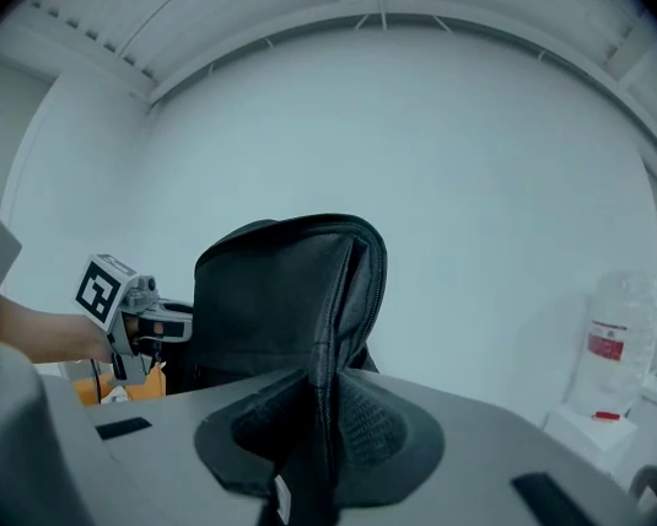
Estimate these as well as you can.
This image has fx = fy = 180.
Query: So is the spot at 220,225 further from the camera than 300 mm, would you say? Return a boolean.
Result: True
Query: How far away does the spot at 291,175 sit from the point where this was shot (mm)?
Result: 740 mm
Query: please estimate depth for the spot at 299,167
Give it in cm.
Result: 73.5 cm
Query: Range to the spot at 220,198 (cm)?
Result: 83.2 cm
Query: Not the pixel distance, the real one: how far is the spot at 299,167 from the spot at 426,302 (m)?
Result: 0.712 m
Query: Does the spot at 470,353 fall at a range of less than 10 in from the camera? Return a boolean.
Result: False
